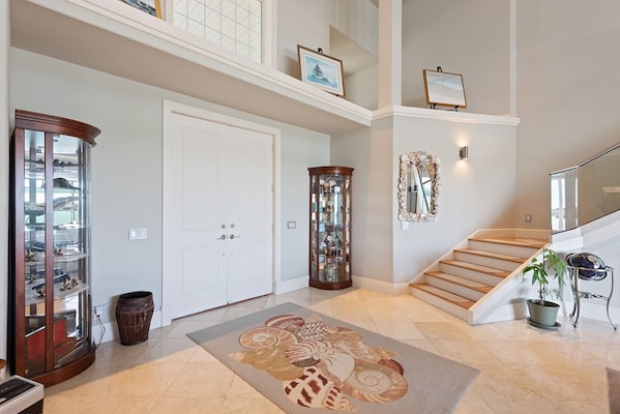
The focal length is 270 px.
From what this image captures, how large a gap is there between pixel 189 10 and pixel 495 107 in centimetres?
545

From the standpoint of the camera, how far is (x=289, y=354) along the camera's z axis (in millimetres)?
2596

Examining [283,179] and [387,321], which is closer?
[387,321]

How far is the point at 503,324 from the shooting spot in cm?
339

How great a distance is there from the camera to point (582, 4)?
461cm

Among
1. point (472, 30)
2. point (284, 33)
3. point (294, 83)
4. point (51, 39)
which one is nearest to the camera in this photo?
point (51, 39)

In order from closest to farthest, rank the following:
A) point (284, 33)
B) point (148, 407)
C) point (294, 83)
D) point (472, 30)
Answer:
point (148, 407), point (294, 83), point (284, 33), point (472, 30)

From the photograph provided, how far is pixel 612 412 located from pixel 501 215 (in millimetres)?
3758

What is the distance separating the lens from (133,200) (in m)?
3.01

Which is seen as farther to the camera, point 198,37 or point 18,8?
point 198,37

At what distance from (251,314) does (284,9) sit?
466cm

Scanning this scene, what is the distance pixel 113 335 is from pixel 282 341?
1807 mm

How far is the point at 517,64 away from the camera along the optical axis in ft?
17.2

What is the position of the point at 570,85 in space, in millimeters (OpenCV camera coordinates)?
(4382, -2043, 4709)

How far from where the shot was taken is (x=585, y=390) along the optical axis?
2.13m

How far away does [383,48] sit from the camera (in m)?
4.69

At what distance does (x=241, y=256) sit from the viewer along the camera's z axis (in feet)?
13.4

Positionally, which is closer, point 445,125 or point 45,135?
point 45,135

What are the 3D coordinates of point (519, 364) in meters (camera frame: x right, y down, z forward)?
(1.89, 1.43, 2.48)

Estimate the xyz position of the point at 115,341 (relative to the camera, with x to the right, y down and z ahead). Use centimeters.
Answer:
(-207, 142, 282)

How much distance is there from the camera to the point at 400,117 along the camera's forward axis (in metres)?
4.49

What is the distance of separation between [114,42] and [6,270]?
195 centimetres

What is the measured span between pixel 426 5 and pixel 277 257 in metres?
6.46
